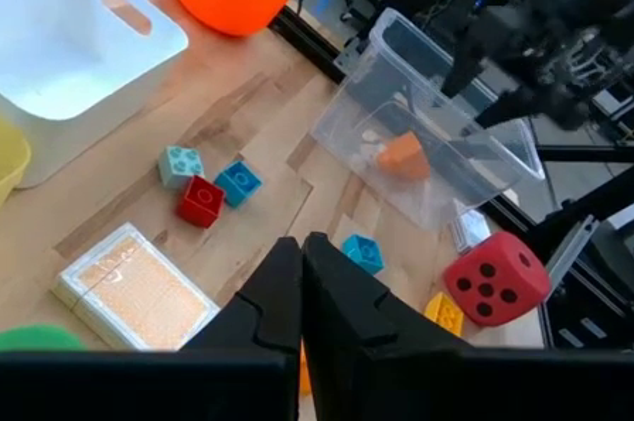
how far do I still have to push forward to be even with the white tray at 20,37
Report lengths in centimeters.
31.7
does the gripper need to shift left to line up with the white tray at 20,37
yes
